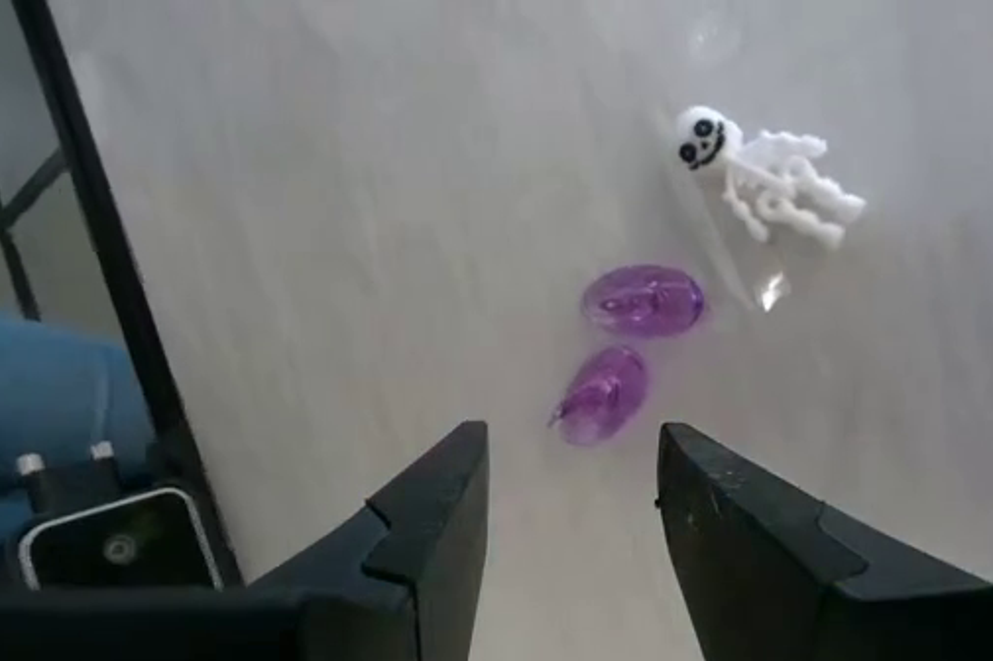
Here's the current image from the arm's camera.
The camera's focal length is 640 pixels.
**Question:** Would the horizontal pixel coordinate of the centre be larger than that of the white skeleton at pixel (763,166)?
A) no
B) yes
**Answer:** A

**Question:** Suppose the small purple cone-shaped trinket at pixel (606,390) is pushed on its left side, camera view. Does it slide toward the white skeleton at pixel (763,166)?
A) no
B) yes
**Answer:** B

